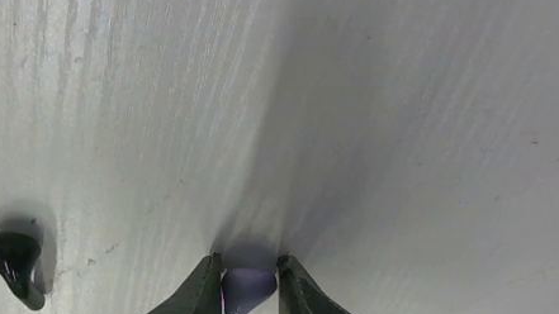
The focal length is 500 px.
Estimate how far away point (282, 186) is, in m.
0.135
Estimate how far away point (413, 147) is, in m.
0.126
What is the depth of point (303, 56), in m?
0.114
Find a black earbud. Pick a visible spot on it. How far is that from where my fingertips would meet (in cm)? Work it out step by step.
Where the fingertips would meet: at (249, 265), depth ≈ 14.9 cm
Black earbud: at (12, 252), depth ≈ 14.0 cm
Ahead = object depth - fingertip depth = 14.0 - 14.9 = -0.9 cm
Right of the fingertips ≈ -6.8 cm
Down from the fingertips ≈ -0.4 cm
Straight-line distance = √(ahead² + right² + down²) = √((-0.9)² + (-6.8)² + (-0.4)²) = 6.9 cm
